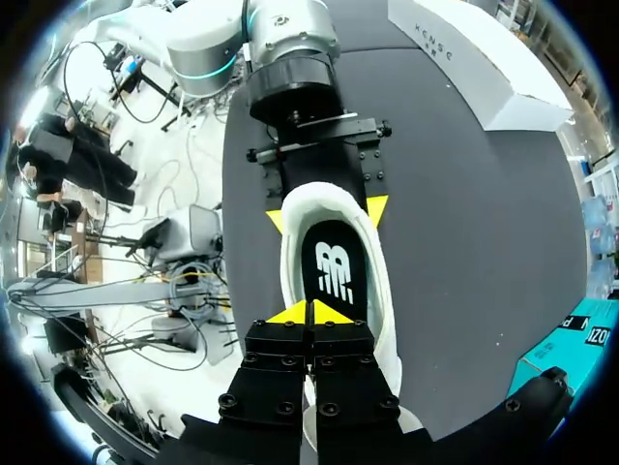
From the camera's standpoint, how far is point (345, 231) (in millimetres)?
182

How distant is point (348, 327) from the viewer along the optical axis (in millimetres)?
86

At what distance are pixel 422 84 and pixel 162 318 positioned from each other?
1.41m

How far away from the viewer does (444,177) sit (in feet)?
0.68

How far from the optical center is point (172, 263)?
872 mm

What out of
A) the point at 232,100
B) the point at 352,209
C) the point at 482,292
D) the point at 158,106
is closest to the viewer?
the point at 352,209

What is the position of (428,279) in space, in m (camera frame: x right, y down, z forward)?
(0.131, 0.057, 0.197)

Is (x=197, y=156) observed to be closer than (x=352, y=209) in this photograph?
No

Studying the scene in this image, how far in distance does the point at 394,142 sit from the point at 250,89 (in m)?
0.18

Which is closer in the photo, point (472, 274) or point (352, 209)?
point (352, 209)

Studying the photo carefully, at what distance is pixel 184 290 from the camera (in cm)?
82.4

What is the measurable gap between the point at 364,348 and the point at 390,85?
330mm

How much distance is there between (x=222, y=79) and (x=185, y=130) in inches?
62.96

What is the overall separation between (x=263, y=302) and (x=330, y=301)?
94 mm

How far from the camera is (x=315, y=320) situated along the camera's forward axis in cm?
9.5

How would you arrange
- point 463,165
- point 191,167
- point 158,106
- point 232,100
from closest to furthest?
point 463,165, point 232,100, point 191,167, point 158,106

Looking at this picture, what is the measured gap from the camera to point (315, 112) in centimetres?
15.2

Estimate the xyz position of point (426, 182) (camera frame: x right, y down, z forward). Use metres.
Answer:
(0.136, -0.054, 0.212)

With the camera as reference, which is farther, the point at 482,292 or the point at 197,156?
the point at 197,156

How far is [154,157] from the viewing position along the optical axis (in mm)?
1451

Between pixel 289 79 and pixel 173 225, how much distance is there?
3.195 ft

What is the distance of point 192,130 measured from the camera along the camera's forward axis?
4.396ft

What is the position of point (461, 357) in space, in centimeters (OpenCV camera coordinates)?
(19.2, 16.5, 16.8)
